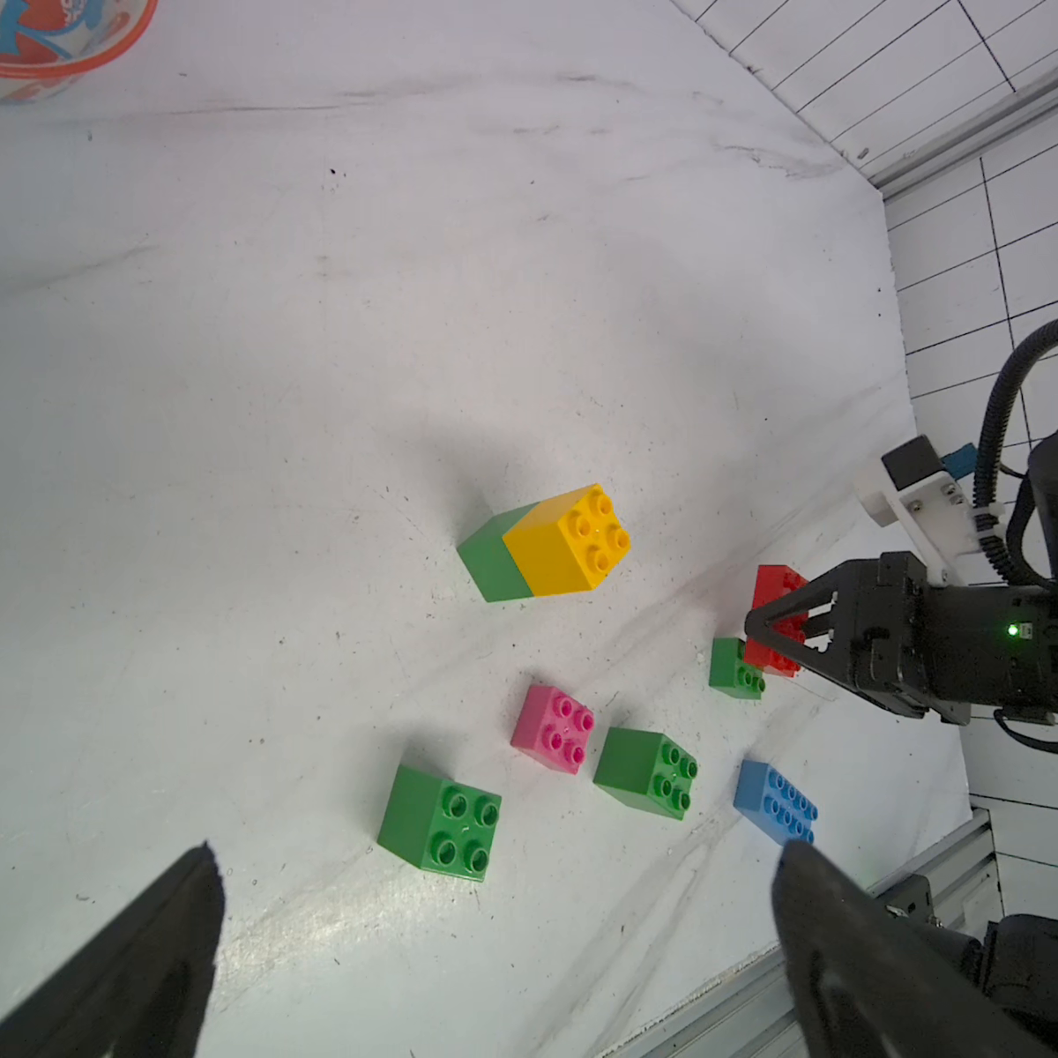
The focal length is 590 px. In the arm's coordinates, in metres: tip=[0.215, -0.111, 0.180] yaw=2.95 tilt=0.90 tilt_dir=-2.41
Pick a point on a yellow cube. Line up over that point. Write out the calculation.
Yellow cube: pixel (570, 541)
Going straight down, the gripper lands at: (212, 752)
Offset right in the picture ≈ 0.112 m
Offset up in the picture ≈ 0.076 m
Picture right, in the arm's axes = (cos(yaw), sin(yaw)) = (cos(2.95), sin(2.95)) = (-0.982, 0.190)
Picture up, in the arm's axes = (-sin(yaw), cos(yaw)) = (-0.190, -0.982)
Move = offset right * picture right + offset up * picture up = 0.112 * (-0.982, 0.190) + 0.076 * (-0.190, -0.982) = (-0.124, -0.053) m
Target = tip + move = (0.215, -0.111) + (-0.124, -0.053) = (0.091, -0.164) m
Distance to move = sqrt((-0.124)^2 + (-0.053)^2) = 0.135 m
Lined up to begin with (within 0.02 m)? 0.135 >= 0.02, so no
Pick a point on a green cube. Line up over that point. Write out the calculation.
Green cube: pixel (441, 817)
Going straight down, the gripper lands at: (212, 752)
Offset right in the picture ≈ 0.077 m
Offset up in the picture ≈ -0.025 m
Picture right, in the arm's axes = (cos(yaw), sin(yaw)) = (cos(2.95), sin(2.95)) = (-0.982, 0.190)
Picture up, in the arm's axes = (-sin(yaw), cos(yaw)) = (-0.190, -0.982)
Move = offset right * picture right + offset up * picture up = 0.077 * (-0.982, 0.190) + (-0.025) * (-0.190, -0.982) = (-0.071, 0.039) m
Target = tip + move = (0.215, -0.111) + (-0.071, 0.039) = (0.144, -0.072) m
Distance to move = sqrt((-0.071)^2 + 0.039^2) = 0.081 m
Lined up to begin with (within 0.02 m)? 0.081 >= 0.02, so no
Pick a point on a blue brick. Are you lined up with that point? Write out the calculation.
Blue brick: pixel (764, 799)
Going straight down, the gripper lands at: (212, 752)
Offset right in the picture ≈ 0.338 m
Offset up in the picture ≈ -0.051 m
Picture right, in the arm's axes = (cos(yaw), sin(yaw)) = (cos(2.95), sin(2.95)) = (-0.982, 0.190)
Picture up, in the arm's axes = (-sin(yaw), cos(yaw)) = (-0.190, -0.982)
Move = offset right * picture right + offset up * picture up = 0.338 * (-0.982, 0.190) + (-0.051) * (-0.190, -0.982) = (-0.322, 0.114) m
Target = tip + move = (0.215, -0.111) + (-0.322, 0.114) = (-0.107, 0.003) m
Distance to move = sqrt((-0.322)^2 + 0.114^2) = 0.342 m
Lined up (within 0.02 m)? 0.342 >= 0.02, so no
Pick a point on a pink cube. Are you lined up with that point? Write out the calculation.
Pink cube: pixel (553, 729)
Going straight down, the gripper lands at: (212, 752)
Offset right in the picture ≈ 0.150 m
Offset up in the picture ≈ 0.002 m
Picture right, in the arm's axes = (cos(yaw), sin(yaw)) = (cos(2.95), sin(2.95)) = (-0.982, 0.190)
Picture up, in the arm's axes = (-sin(yaw), cos(yaw)) = (-0.190, -0.982)
Move = offset right * picture right + offset up * picture up = 0.150 * (-0.982, 0.190) + 0.002 * (-0.190, -0.982) = (-0.148, 0.027) m
Target = tip + move = (0.215, -0.111) + (-0.148, 0.027) = (0.067, -0.084) m
Distance to move = sqrt((-0.148)^2 + 0.027^2) = 0.150 m
Lined up (within 0.02 m)? 0.150 >= 0.02, so no
